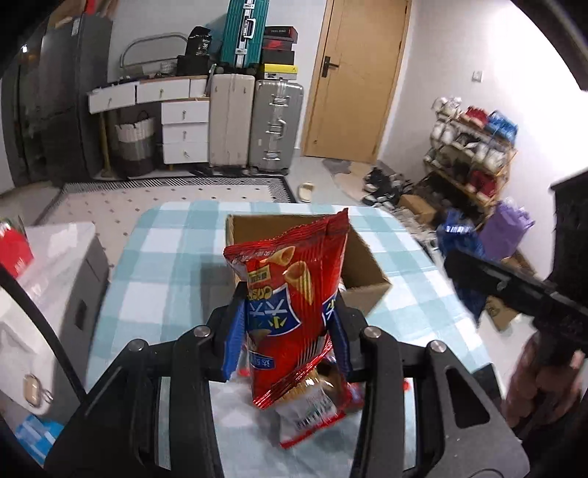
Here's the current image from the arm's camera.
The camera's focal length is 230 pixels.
Q: is the camera less than 0.8m away from the open cardboard box located at (364, 265)
A: Yes
Q: What's the range from the camera to the shoe rack located at (474, 154)?
A: 1.33m
Q: does the table located at (165, 265) exceed 0.57m in distance from the camera
A: No
Q: Estimate the camera's range to the spot at (316, 284).
A: 0.10m
Q: Along the viewing direction, how far away is the spot at (361, 99)?
A: 2.29m
Q: The open cardboard box located at (364, 265) is how far from the shoe rack located at (474, 154)?
A: 1.84m
Q: Would the spot at (235, 42) be farther from the viewpoint than the spot at (223, 367)?
A: Yes
